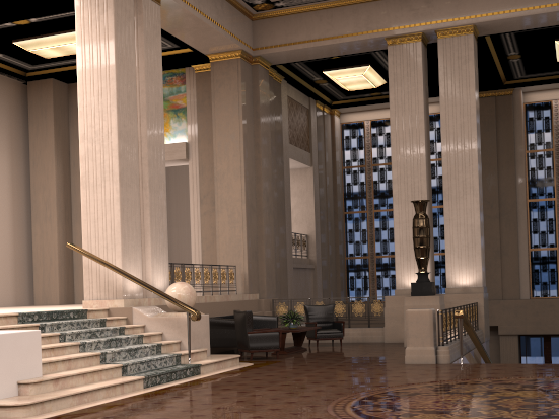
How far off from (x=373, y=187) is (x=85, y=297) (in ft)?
46.7

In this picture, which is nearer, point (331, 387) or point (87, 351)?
point (331, 387)

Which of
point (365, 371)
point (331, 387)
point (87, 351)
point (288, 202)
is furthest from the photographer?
point (288, 202)

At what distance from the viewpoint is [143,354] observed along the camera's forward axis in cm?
1212

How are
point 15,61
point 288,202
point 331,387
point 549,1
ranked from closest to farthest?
point 331,387 < point 549,1 < point 15,61 < point 288,202

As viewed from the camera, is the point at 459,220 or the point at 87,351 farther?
the point at 459,220

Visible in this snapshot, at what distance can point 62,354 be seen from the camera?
10681 mm

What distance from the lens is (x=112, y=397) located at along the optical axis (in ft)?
32.5

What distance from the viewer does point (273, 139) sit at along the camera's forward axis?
21.3 metres

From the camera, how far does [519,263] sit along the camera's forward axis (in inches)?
975

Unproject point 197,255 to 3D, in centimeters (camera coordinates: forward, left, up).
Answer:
(2037, 188, -104)

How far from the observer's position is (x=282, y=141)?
22.1 metres

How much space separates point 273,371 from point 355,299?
14.2m

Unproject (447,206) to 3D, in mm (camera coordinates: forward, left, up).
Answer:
(18710, -3399, 40)

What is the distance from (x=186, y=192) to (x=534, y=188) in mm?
10399

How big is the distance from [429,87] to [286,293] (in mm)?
6962

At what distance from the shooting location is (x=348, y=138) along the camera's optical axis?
27.1 m

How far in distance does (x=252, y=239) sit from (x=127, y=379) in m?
9.36

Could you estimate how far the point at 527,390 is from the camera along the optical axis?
989 cm

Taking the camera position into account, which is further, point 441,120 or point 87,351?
point 441,120

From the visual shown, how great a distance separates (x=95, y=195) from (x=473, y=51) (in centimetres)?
881

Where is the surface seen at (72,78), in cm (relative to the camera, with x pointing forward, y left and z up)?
(2120, 492, 312)

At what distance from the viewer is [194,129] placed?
20.6 meters
